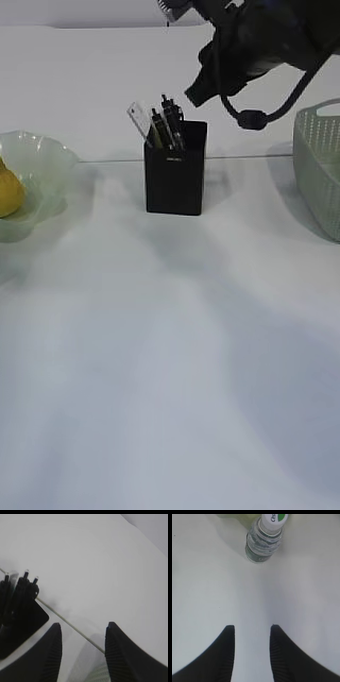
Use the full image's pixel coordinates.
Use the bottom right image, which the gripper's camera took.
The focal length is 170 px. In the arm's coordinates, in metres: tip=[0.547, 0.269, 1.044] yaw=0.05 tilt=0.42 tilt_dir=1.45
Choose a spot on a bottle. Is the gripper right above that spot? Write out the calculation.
Bottle: pixel (264, 540)
Spot straight below the gripper: (241, 613)
Offset right in the picture ≈ 0.029 m
Offset up in the picture ≈ 0.122 m
Picture right, in the arm's axes = (cos(yaw), sin(yaw)) = (cos(0.05), sin(0.05)) = (0.999, 0.050)
Picture up, in the arm's axes = (-sin(yaw), cos(yaw)) = (-0.050, 0.999)
Move = offset right · picture right + offset up · picture up = 0.029 · (0.999, 0.050) + 0.122 · (-0.050, 0.999) = (0.023, 0.123) m
New position = tip + move = (0.547, 0.269) + (0.023, 0.123) = (0.570, 0.392) m
Length of the move = √(0.023² + 0.123²) = 0.125 m
Lined up (within 0.02 m)? 0.125 ≥ 0.02, so no
